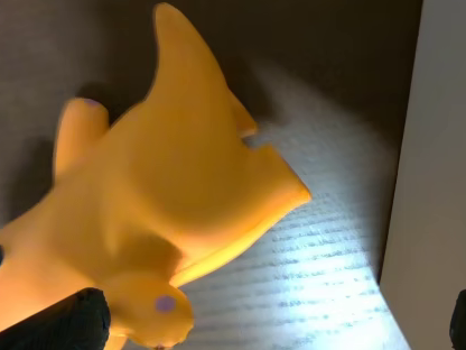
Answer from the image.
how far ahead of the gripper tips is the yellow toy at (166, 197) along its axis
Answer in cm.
roughly 2.0 cm

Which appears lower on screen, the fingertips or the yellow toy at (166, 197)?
the fingertips

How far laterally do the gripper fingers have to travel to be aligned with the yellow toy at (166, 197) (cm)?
left by 3.0 cm

